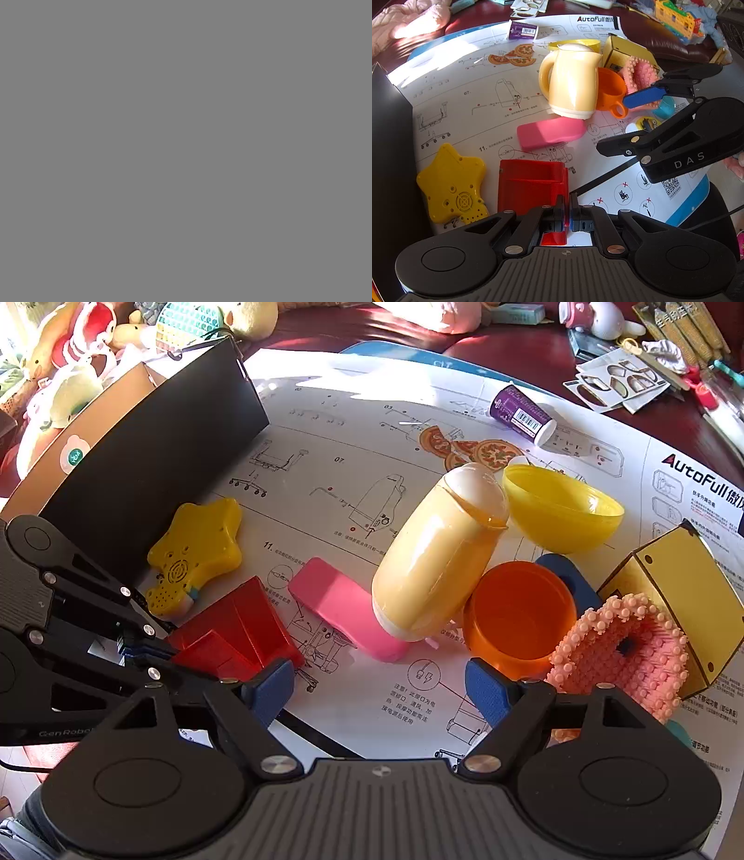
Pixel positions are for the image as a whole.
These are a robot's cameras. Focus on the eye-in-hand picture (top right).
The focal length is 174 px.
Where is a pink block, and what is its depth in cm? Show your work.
Pixel: (551, 133)
Edge pixels: (517, 139), (585, 124)
Size in pixels = sqrt((585 - 517)^2 + (139 - 124)^2) = 70 px
Physical size ≈ 9.5 cm
Depth = focal length * physical size / size in pixels = 174 * 9.5 / 70 = 23.6 cm
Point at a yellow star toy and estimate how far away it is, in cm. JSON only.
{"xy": [452, 183], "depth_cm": 16.3}
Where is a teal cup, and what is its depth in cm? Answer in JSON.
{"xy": [666, 108], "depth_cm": 29.2}
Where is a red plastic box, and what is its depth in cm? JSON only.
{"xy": [531, 183], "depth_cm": 16.7}
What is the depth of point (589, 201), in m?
0.218
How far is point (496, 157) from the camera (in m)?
0.212
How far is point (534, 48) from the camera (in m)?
0.308
